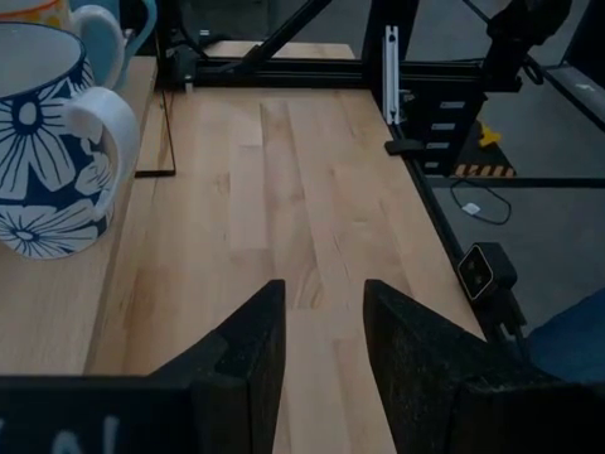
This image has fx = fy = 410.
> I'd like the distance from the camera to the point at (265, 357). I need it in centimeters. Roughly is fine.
7 centimeters
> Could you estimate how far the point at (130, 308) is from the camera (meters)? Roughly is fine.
0.38 meters
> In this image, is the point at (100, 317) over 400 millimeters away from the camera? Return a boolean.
false
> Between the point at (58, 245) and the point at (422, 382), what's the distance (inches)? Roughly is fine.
9 inches
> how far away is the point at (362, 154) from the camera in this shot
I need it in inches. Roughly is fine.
23 inches
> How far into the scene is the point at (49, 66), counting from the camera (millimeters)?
215 millimeters
